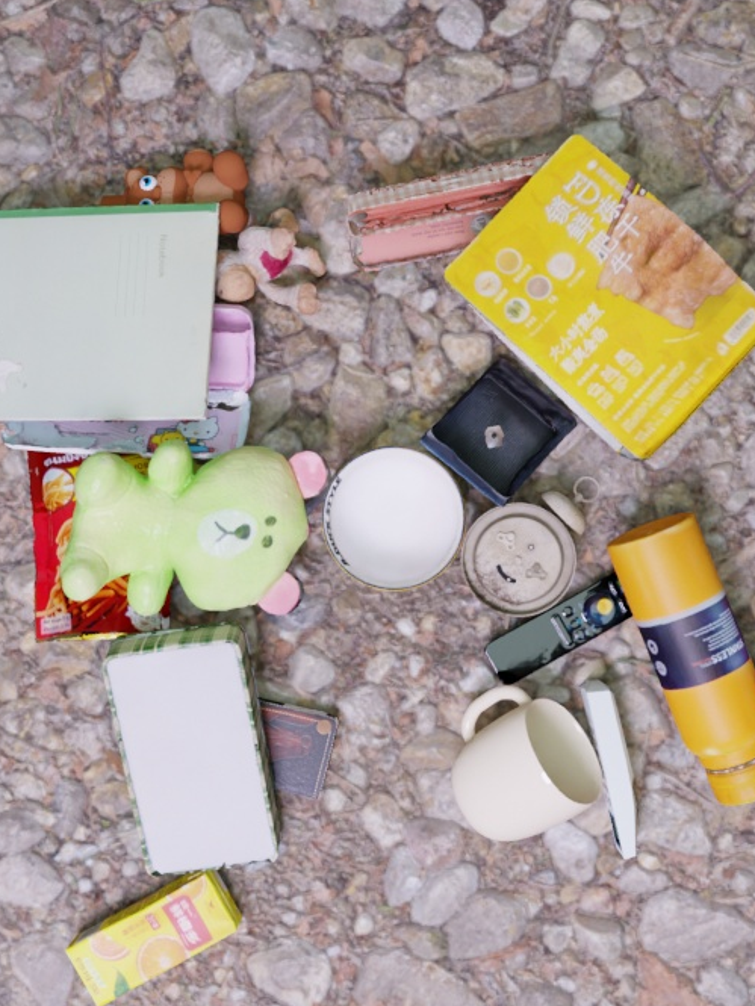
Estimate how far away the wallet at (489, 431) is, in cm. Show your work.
Endpoints: (537, 385), (457, 476)
Real size ~ 10.0 cm
Apparent size = sqrt((537 - 457)**2 + (476 - 385)**2) = 121 px
Focal length ~ 1390 px
Distance from the camera = focal length * real size / apparent size = 1390 * 10.0 / 121 = 114.9 cm
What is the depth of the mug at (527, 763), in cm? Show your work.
Endpoints: (513, 685), (513, 841)
Real size ~ 12.6 cm
Apparent size = 841 - 685 = 156 px
Distance from the camera = focal length * real size / apparent size = 1390 * 12.6 / 156 = 112.3 cm
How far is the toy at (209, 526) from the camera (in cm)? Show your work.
Endpoints: (70, 525), (309, 525)
Real size ~ 19.0 cm
Apparent size = 309 - 70 = 239 px
Distance from the camera = focal length * real size / apparent size = 1390 * 19.0 / 239 = 110.5 cm
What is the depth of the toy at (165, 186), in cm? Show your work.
Endpoints: (102, 196), (241, 231)
Real size ~ 12.0 cm
Apparent size = sqrt((241 - 102)**2 + (231 - 196)**2) = 143 px
Distance from the camera = focal length * real size / apparent size = 1390 * 12.0 / 143 = 116.6 cm
